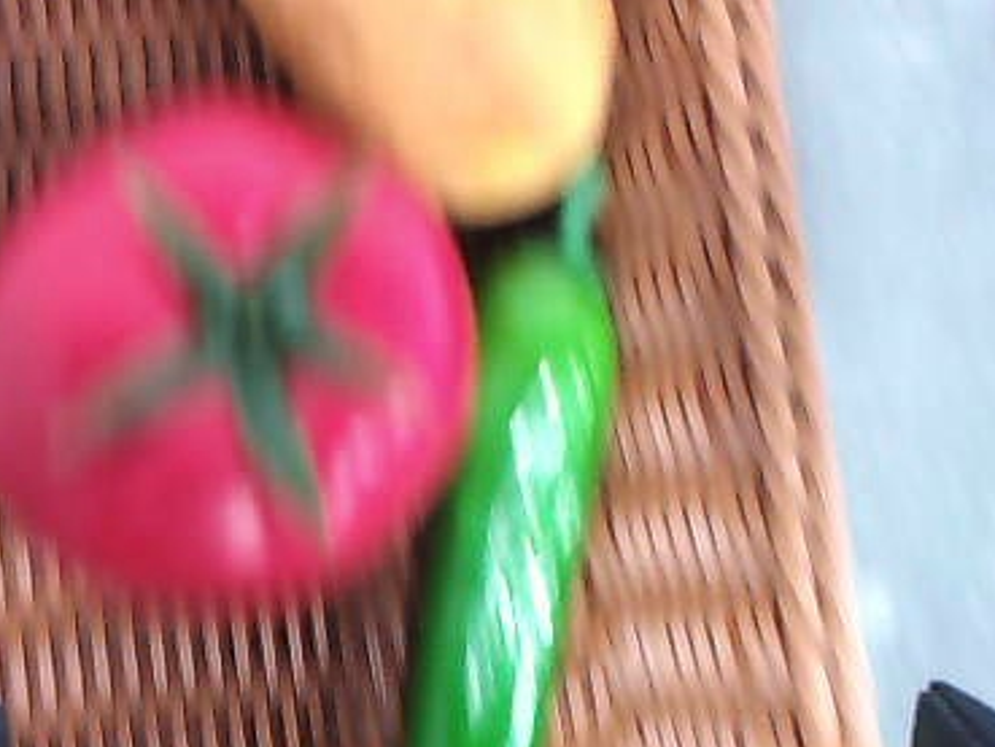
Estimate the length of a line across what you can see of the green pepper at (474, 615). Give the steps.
True size ≈ 2.8 cm
Opposite edges: (422, 606), (568, 633)
Size in pixels = √((568 − 422)² + (633 − 606)²) = 148 px
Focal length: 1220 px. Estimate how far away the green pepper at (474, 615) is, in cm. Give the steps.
Distance = focal length × true size / size in pixels = 1220 × 2.8 / 148 = 23.1 cm
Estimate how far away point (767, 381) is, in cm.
20.5
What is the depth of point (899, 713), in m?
0.269
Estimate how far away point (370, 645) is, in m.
0.251
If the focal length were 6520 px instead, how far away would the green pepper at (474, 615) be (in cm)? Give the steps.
Distance = focal length × true size / size in pixels = 6520 × 2.8 / 148 = 123.4 cm
